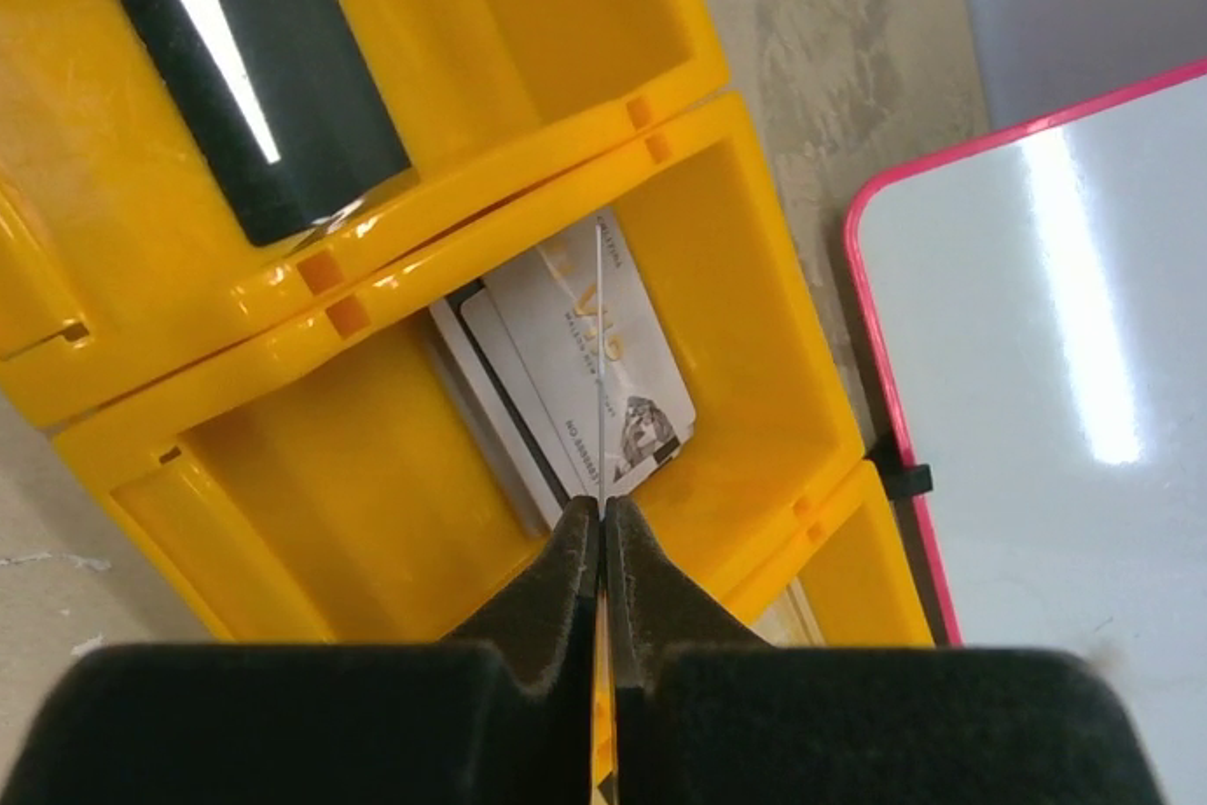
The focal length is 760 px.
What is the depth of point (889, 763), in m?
0.031
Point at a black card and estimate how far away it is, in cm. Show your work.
Location: (283, 103)
Opposite edges: (191, 128), (354, 41)
Apparent span = sqrt((354 - 191)^2 + (128 - 41)^2) = 185 px
True span ≈ 5.2 cm
Distance = focal length * true span / apparent span = 760 * 5.2 / 185 = 21.4 cm
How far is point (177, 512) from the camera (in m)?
0.165
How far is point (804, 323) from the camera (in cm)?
22.5
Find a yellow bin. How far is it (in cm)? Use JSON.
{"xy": [273, 435], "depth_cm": 21.0}
